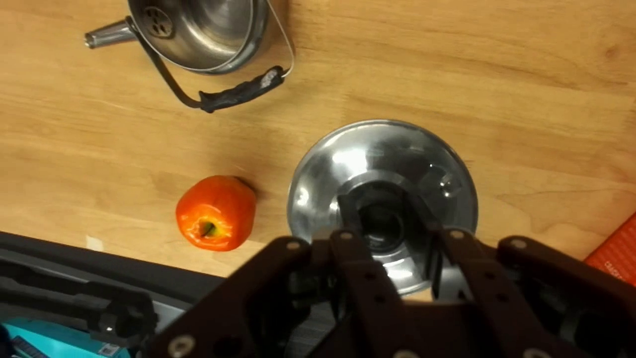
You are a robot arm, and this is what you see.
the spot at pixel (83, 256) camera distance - 1.027 m
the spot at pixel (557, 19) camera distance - 0.290 m
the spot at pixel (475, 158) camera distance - 0.357 m
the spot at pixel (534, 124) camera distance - 0.331 m
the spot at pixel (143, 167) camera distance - 0.438 m
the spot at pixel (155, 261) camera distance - 0.514 m
